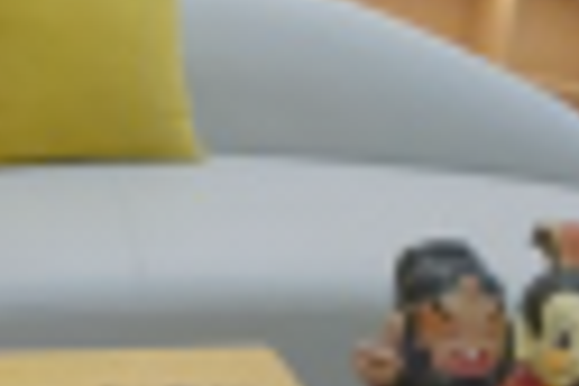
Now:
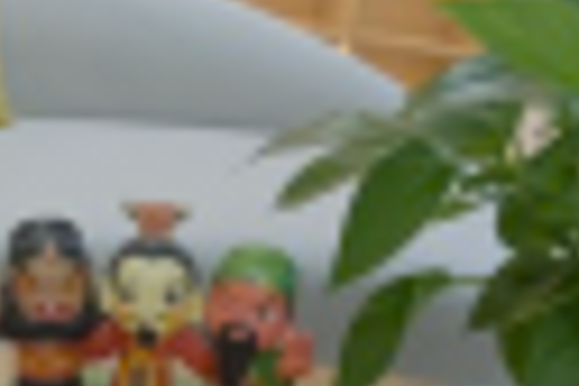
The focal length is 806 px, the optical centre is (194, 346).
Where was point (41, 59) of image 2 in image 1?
[231, 90]
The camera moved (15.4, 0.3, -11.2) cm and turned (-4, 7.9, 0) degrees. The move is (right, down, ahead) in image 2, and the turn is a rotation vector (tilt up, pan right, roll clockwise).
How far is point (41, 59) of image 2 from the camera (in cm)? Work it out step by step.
Same point in image 1: (231, 90)
Lens distortion: too large to triangulate
Depth by eye ≈ 130.9 cm
